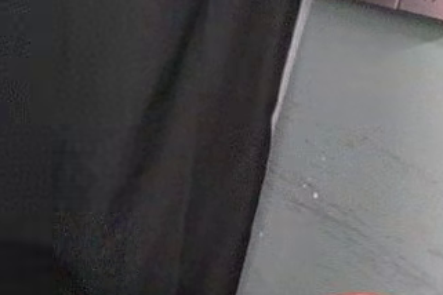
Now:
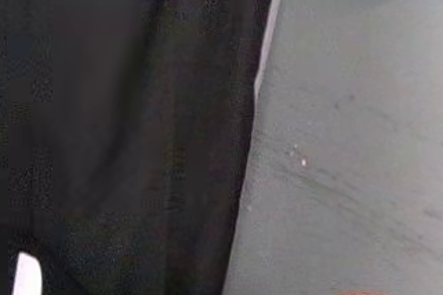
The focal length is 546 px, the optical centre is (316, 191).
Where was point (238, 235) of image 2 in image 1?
[248, 259]
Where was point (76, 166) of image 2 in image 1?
[99, 188]
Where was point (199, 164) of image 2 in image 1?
[215, 191]
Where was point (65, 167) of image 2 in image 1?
[88, 189]
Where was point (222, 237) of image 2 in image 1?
[234, 262]
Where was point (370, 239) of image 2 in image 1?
[376, 273]
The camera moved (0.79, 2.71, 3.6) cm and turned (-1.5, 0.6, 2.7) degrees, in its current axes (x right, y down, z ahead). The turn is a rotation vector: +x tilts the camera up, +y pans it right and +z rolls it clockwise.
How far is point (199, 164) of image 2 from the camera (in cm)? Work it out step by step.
Match in image 1: (215, 191)
Lens distortion: small
With the camera's turn undone = (215, 191) rotated by (1.5, -0.6, -2.7) degrees = (209, 182)
Disparity in y = 182 − 164 = 18 px
Pixels from centre = 182 − 191 = -9 px
Depth = (focal length × move down − pixels from centre × move ahead) ÷ disparity = (546 × 2.71 − (-9) × 3.6) ÷ 18 = (1479.66 − (-32.4)) ÷ 18 = 1512.06 ÷ 18 = 84.0 cm
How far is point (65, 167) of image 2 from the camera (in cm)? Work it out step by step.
Match in image 1: (88, 189)
Lens distortion: small
With the camera's turn undone = (88, 189) rotated by (1.5, -0.6, -2.7) degrees = (81, 186)
Disparity in y = 186 − 167 = 19 px
Pixels from centre = 186 − 191 = -5 px
Depth = (focal length × move down − pixels from centre × move ahead) ÷ disparity = (546 × 2.71 − (-5) × 3.6) ÷ 19 = (1479.66 − (-18)) ÷ 19 = 1497.66 ÷ 19 = 78.8 cm
